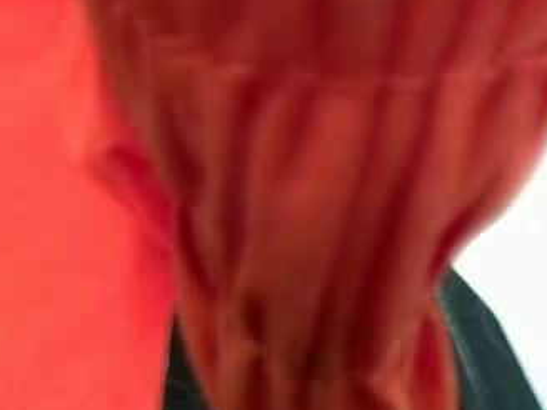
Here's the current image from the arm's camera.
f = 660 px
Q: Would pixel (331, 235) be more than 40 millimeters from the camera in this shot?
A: Yep.
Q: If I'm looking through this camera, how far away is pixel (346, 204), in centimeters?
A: 8.3 centimeters.
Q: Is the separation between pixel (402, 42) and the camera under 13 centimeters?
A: Yep.
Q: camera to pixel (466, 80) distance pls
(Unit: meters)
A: 0.081 meters.
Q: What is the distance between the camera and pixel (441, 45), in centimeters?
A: 7.7 centimeters.
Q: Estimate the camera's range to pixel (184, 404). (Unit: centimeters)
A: 7.2 centimeters.
